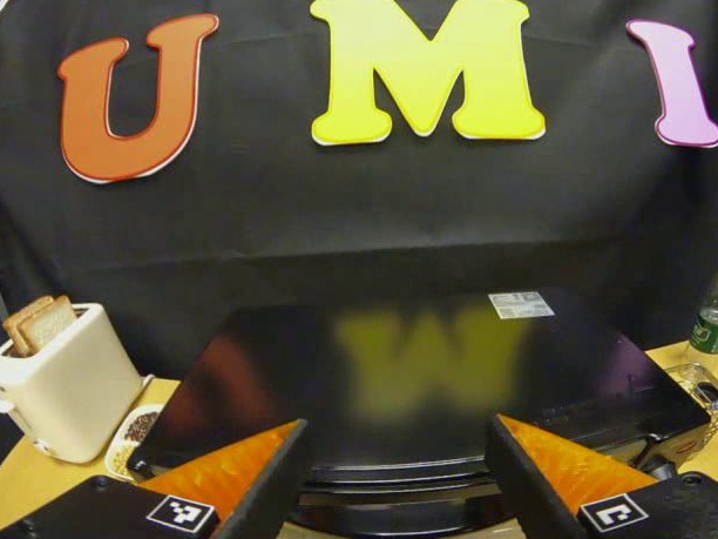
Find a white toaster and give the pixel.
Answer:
[63,393]

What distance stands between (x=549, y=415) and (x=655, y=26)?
0.71 metres

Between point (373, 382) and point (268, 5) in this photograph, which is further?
point (268, 5)

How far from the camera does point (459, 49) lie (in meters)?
0.44

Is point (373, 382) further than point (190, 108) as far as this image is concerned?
No

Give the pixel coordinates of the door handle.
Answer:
[392,514]

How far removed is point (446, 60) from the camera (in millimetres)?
451

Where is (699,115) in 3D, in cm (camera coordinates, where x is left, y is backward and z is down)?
(-56.9, -38.4, -30.5)

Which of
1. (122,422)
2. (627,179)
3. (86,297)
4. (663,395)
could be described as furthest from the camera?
(86,297)

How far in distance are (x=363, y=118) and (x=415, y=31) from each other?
6.99 inches

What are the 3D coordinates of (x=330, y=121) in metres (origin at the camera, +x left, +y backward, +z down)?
(0.044, -0.482, -0.231)

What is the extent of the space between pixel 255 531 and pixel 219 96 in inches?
22.09

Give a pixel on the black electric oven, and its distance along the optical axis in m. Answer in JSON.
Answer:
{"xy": [421, 370], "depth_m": 0.215}

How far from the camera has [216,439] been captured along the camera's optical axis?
0.539ft

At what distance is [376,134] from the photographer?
48.5 cm

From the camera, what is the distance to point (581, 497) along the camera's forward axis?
2.77 inches

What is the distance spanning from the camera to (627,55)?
0.39 meters

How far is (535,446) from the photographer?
10.7 centimetres

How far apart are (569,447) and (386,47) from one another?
557 mm

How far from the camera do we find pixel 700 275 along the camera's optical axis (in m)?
0.49
